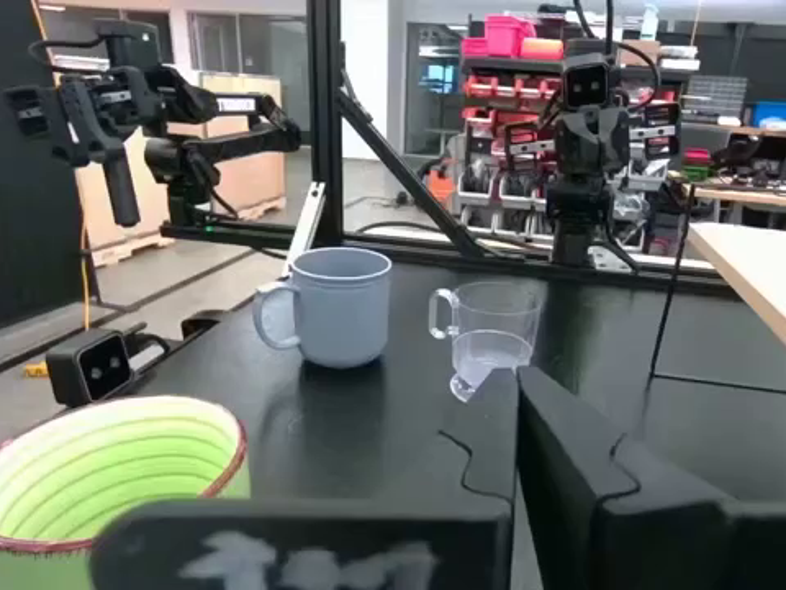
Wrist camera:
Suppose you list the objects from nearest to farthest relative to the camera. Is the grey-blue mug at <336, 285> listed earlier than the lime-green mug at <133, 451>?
no
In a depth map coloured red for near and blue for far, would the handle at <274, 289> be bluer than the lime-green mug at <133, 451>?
yes
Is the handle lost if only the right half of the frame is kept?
yes
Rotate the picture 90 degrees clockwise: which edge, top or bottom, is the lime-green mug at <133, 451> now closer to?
top
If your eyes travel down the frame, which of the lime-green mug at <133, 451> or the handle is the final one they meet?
the lime-green mug
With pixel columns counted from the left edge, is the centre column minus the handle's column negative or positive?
positive
